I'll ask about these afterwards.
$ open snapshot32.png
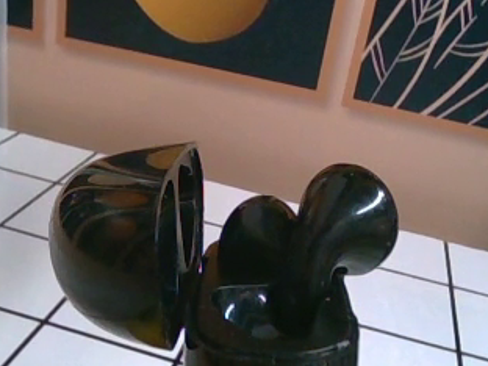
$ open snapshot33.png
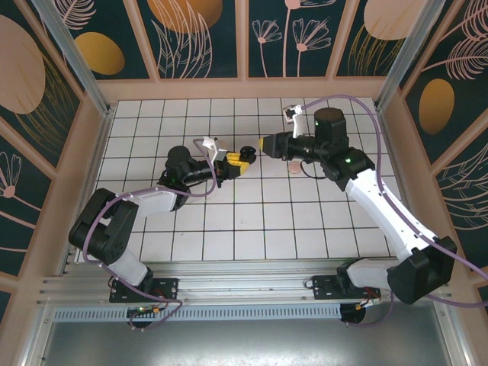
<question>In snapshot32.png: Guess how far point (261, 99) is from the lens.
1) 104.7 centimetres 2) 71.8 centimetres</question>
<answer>2)</answer>
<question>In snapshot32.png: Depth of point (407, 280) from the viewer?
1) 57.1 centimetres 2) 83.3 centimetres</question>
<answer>1)</answer>
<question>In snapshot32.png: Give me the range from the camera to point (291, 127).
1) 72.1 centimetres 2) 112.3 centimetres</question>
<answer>1)</answer>
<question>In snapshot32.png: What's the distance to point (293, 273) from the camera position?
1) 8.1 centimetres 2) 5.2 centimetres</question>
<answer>1)</answer>
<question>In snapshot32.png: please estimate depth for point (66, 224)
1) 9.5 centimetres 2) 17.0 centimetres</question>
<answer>1)</answer>
